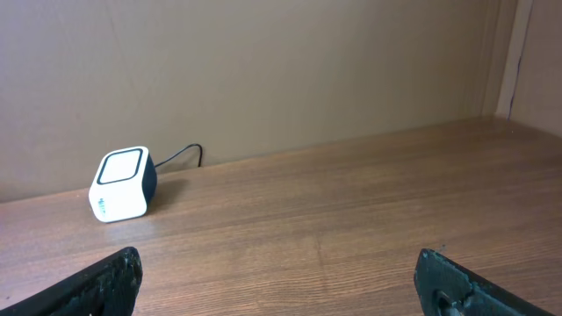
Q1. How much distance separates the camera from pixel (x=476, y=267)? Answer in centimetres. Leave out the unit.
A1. 29.6

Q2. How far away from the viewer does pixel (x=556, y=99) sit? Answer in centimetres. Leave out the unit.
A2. 52.9

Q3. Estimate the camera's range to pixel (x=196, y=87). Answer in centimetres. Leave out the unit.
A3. 57.4

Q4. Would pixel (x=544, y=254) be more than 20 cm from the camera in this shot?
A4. Yes.

